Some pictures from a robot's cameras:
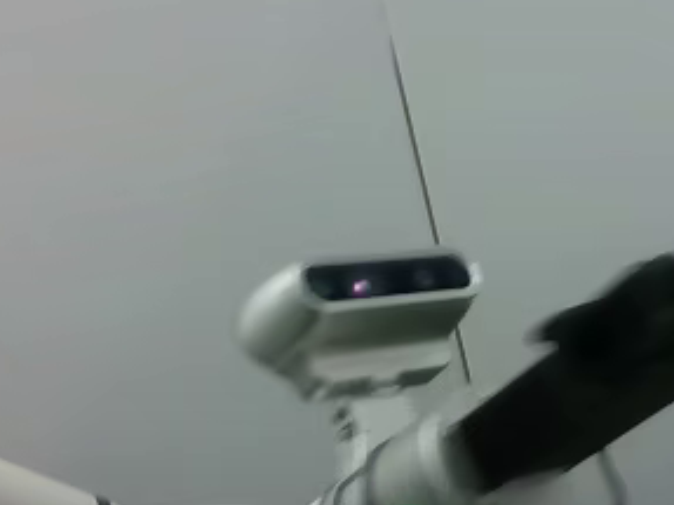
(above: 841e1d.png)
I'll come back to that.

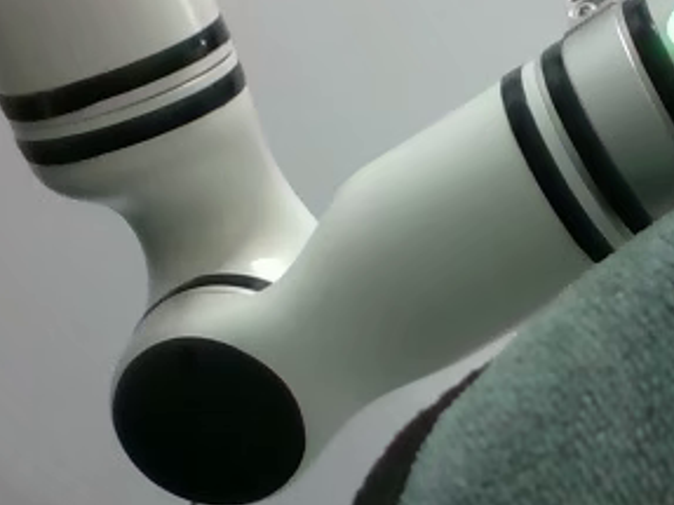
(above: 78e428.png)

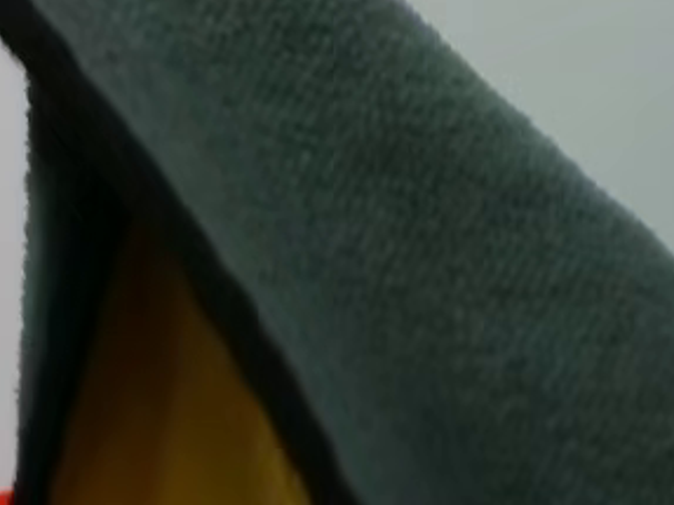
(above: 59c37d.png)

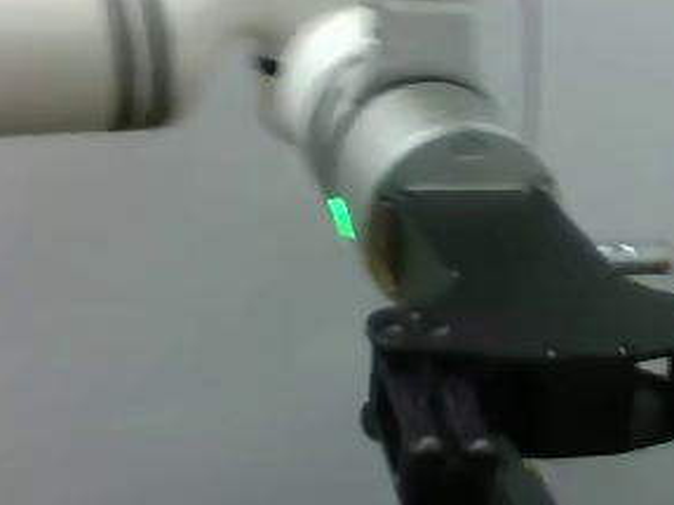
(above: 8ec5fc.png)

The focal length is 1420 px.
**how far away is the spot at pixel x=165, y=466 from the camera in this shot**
0.822 meters

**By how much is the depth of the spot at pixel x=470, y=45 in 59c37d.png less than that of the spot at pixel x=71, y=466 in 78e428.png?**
0.115 meters

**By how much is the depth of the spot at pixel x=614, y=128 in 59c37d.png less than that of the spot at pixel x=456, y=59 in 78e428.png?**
0.165 meters

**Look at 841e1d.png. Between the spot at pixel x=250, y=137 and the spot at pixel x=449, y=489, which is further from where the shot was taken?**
the spot at pixel x=250, y=137

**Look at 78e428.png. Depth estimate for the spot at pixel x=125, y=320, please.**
0.686 meters

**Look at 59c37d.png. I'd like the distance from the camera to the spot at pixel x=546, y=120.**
0.555 meters

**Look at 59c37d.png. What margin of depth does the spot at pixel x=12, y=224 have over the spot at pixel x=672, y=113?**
0.296 meters

